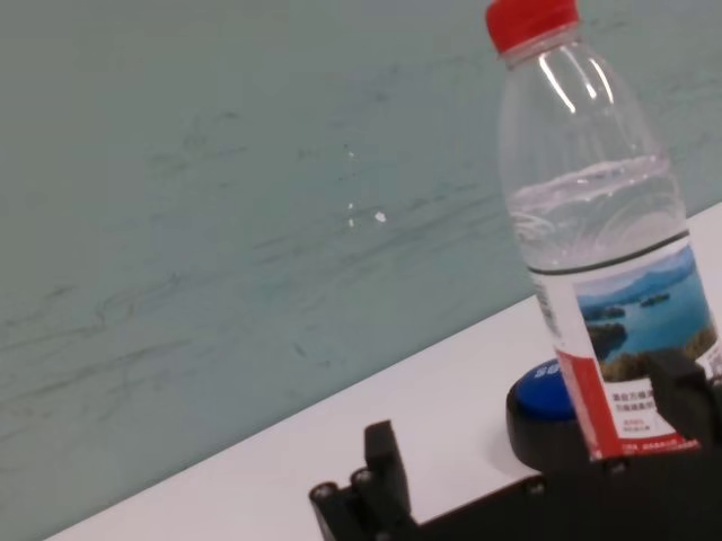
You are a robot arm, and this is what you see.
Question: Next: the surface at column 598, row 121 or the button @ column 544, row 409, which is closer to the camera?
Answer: the surface at column 598, row 121

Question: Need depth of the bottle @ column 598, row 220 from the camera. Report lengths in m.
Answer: 0.242 m

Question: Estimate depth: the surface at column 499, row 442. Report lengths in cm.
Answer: 40.4 cm

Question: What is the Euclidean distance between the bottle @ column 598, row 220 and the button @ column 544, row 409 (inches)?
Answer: 5.5 in

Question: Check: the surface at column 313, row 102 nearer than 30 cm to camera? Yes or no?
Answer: no

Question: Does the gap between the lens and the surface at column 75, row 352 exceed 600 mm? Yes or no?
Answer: no

